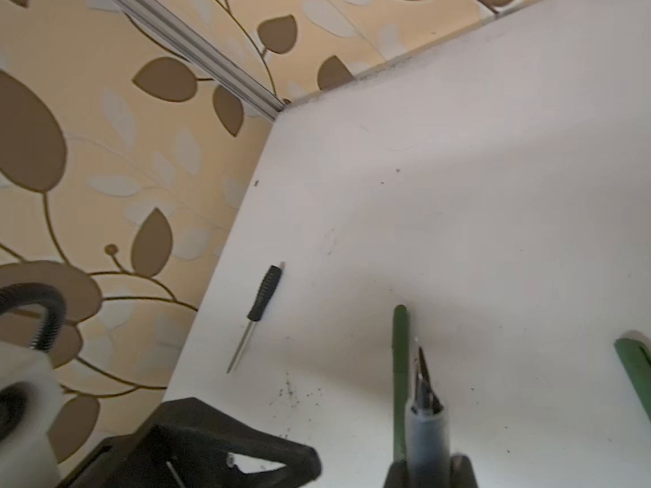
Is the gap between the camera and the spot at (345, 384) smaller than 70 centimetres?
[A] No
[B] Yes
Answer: B
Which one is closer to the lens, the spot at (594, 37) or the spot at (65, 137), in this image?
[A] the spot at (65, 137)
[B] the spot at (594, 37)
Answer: B
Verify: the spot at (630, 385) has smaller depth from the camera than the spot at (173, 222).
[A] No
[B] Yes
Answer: B
